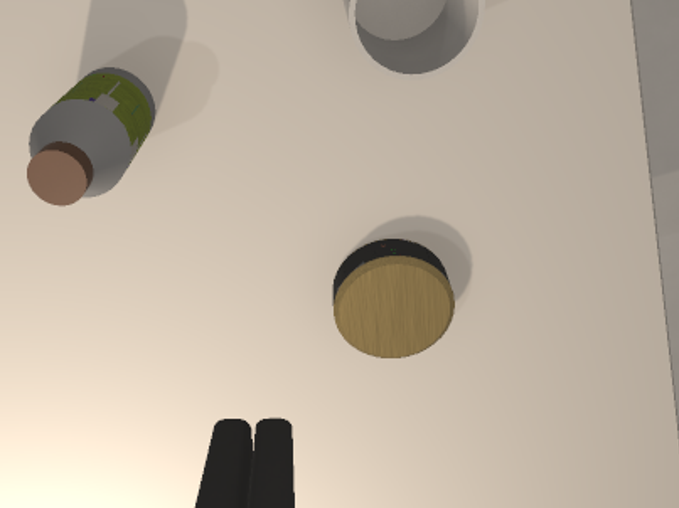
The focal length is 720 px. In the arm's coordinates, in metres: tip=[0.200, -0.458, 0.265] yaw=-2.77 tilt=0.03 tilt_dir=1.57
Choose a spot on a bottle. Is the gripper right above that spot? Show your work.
Bottle: pixel (90, 137)
Going straight down, the gripper lands at: (293, 41)
Gap right in the picture: about -0.105 m
Gap up in the picture: about -0.027 m
Picture right, in the arm's axes = (cos(yaw), sin(yaw)) = (cos(-2.77), sin(-2.77)) = (-0.932, -0.363)
Picture up, in the arm's axes = (-sin(yaw), cos(yaw)) = (0.363, -0.932)
Move = gap right * picture right + gap up * picture up = -0.105 * (-0.932, -0.363) + (-0.027) * (0.363, -0.932) = (0.088, 0.063) m
New position = tip + move = (0.200, -0.458) + (0.088, 0.063) = (0.288, -0.395) m
Distance to move = sqrt(0.088^2 + 0.063^2) = 0.108 m
Lined up (within 0.02 m)? 0.108 >= 0.02, so no
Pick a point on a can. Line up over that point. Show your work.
Can: pixel (391, 298)
Going straight down, the gripper lands at: (293, 41)
Gap right in the picture: about 0.065 m
Gap up in the picture: about -0.166 m
Picture right, in the arm's axes = (cos(yaw), sin(yaw)) = (cos(-2.77), sin(-2.77)) = (-0.932, -0.363)
Picture up, in the arm's axes = (-sin(yaw), cos(yaw)) = (0.363, -0.932)
Move = gap right * picture right + gap up * picture up = 0.065 * (-0.932, -0.363) + (-0.166) * (0.363, -0.932) = (-0.121, 0.131) m
New position = tip + move = (0.200, -0.458) + (-0.121, 0.131) = (0.079, -0.327) m
Distance to move = sqrt((-0.121)^2 + 0.131^2) = 0.178 m
Lined up already (within 0.02 m)? 0.178 >= 0.02, so no
